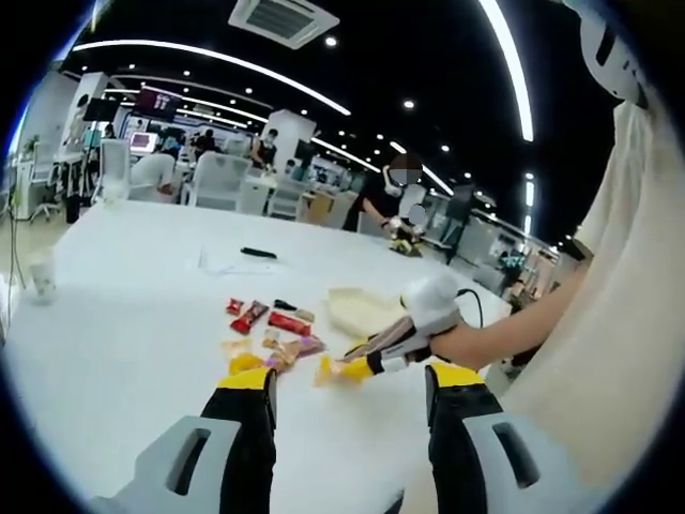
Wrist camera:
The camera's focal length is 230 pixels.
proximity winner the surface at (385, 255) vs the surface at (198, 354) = the surface at (198, 354)
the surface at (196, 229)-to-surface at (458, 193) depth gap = 4.7 feet
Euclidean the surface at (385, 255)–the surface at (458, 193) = 4.6 feet
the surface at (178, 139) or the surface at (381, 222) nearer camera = the surface at (381, 222)
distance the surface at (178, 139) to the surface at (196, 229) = 19.7 feet
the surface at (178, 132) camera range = 13.0 feet
